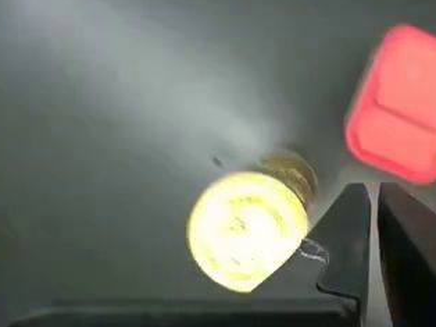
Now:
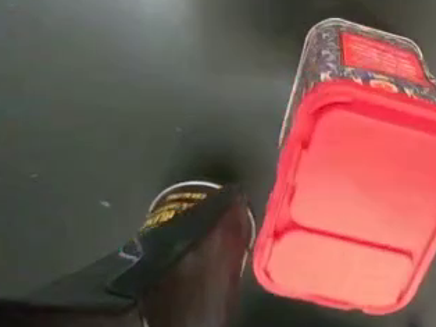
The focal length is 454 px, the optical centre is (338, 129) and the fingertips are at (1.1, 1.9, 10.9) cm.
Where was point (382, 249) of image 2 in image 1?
[424, 129]
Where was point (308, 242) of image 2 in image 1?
[383, 117]
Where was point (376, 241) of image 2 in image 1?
[421, 121]
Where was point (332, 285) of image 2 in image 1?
[394, 151]
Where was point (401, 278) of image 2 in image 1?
[434, 151]
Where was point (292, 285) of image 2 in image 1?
[371, 147]
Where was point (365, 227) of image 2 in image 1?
[416, 110]
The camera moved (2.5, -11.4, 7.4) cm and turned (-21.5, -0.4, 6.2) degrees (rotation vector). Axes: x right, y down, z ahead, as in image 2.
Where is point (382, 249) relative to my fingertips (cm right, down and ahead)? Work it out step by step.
Same point in image 1: (424, 129)
Lens distortion: small
Corrected for the turn = (424, 129) rotated by (21.5, 0.4, -6.2) degrees = (424, -60)
Disparity in y = -60 − 249 = -309 px
Pixels from centre = -60 − 129 = -189 px
Depth = (focal length × move down − pixels from centre × move ahead) ÷ disparity = (454 × (-11.4) − (-189) × 7.4) ÷ (-309) = (-5175.6 − (-1398.6)) ÷ (-309) = -3777 ÷ (-309) = 12.2 cm
Right of the camera = (x − centre x) × depth ÷ focal length = (382 − 338) × 12.2 ÷ 454 = 1.2 cm
Down from the camera = (y − centre y) × depth ÷ focal length = (249 − 129) × 12.2 ÷ 454 = 3.2 cm
Offset = (right, down, depth) − fingertips = (1.2, 3.2, 12.2) − (1.1, 1.9, 10.9) = (0.1, 1.3, 1.3) cm
If I closed now, would that point be between the fingertips? maybe
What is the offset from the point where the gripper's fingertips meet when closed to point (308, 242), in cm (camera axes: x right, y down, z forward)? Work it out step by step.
Same point in image 1: (383, 117)
Lens distortion: small
Corrected for the turn = (383, 117) rotated by (21.5, 0.4, -6.2) degrees = (379, -69)
Disparity in y = -69 − 242 = -311 px
Pixels from centre = -69 − 129 = -198 px
Depth = (focal length × move down − pixels from centre × move ahead) ÷ disparity = (454 × (-11.4) − (-198) × 7.4) ÷ (-311) = (-5175.6 − (-1465.2)) ÷ (-311) = -3710.4 ÷ (-311) = 11.9 cm
Right of the camera = (x − centre x) × depth ÷ focal length = (308 − 338) × 11.9 ÷ 454 = -0.8 cm
Down from the camera = (y − centre y) × depth ÷ focal length = (242 − 129) × 11.9 ÷ 454 = 3.0 cm
Offset = (right, down, depth) − fingertips = (-0.8, 3.0, 11.9) − (1.1, 1.9, 10.9) = (-1.9, 1.1, 1.0) cm
If I closed now, would that point be between the fingertips? maybe
